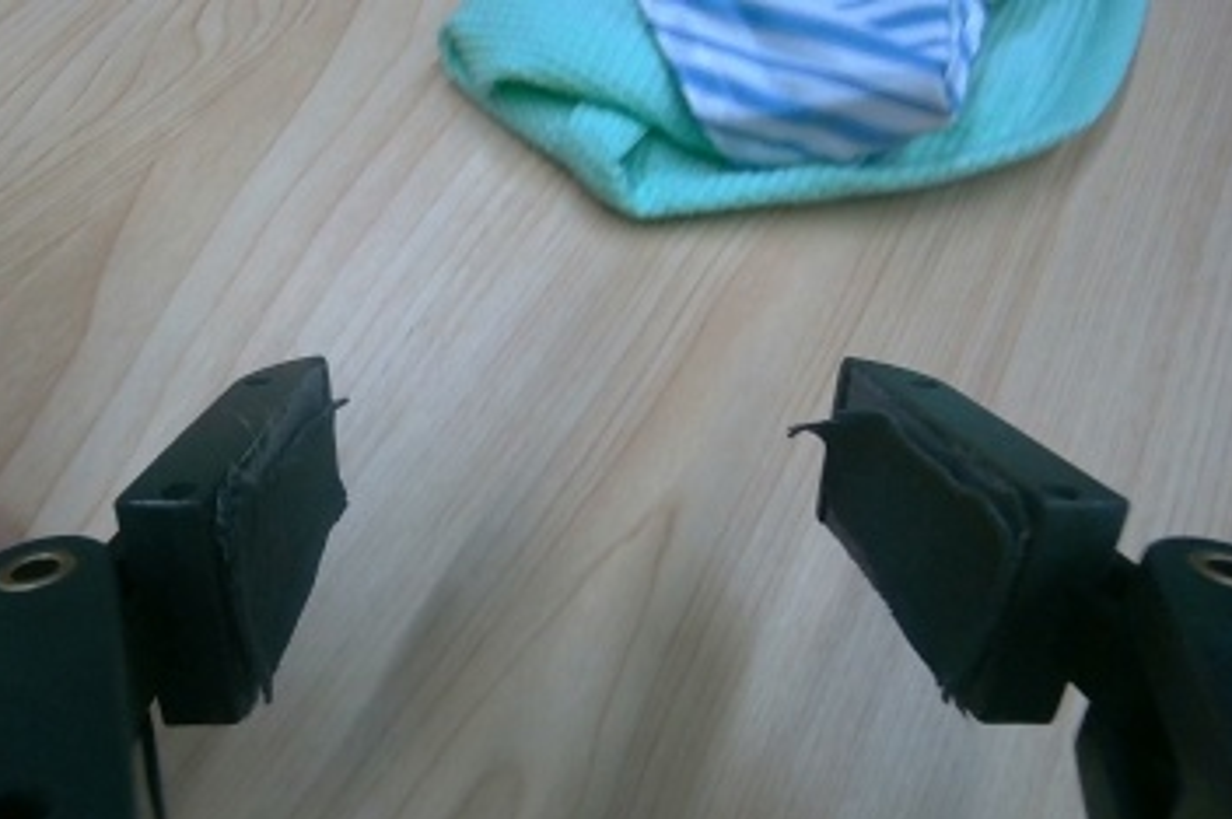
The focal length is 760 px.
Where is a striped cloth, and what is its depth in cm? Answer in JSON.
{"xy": [820, 78], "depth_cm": 14.8}
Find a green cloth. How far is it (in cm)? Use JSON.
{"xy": [551, 61], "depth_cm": 15.6}
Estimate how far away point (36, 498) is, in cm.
13.4
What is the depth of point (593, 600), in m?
0.124
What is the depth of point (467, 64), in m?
0.168
